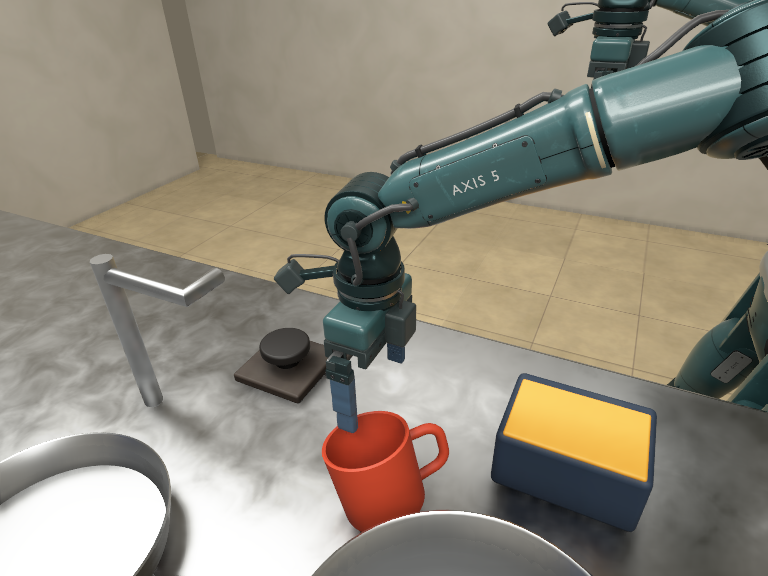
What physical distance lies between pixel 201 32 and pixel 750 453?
432.0 cm

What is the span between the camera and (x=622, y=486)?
18.96 inches

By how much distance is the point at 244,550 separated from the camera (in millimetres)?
507

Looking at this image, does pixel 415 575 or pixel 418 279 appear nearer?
pixel 415 575

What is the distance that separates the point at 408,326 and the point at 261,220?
2.966 m

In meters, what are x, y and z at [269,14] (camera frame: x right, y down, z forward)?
(-0.801, -1.914, 3.547)

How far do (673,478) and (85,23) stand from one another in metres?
3.795

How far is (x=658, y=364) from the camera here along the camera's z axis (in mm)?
2048

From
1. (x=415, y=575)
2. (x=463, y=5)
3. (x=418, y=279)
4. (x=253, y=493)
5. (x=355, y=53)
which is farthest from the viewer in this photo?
(x=355, y=53)

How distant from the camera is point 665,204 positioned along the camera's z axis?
302.3 cm

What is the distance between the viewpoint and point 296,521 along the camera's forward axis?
53.2 centimetres

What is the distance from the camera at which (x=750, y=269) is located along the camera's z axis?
2.646m

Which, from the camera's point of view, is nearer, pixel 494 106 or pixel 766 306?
pixel 766 306

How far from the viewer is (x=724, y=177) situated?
282.0 centimetres

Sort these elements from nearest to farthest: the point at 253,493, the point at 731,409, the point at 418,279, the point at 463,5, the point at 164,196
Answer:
the point at 253,493 → the point at 731,409 → the point at 418,279 → the point at 463,5 → the point at 164,196

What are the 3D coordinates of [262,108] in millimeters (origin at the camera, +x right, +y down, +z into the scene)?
(-951, -1406, 3969)

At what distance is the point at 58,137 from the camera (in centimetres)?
310.5

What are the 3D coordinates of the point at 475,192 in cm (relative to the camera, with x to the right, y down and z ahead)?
(7.1, -7.4, 39.3)

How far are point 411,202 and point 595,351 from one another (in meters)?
1.951

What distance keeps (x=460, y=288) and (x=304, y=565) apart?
2.136 m

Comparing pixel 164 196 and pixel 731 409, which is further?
pixel 164 196

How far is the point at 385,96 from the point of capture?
3.468 metres

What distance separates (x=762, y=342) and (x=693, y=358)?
0.240 metres
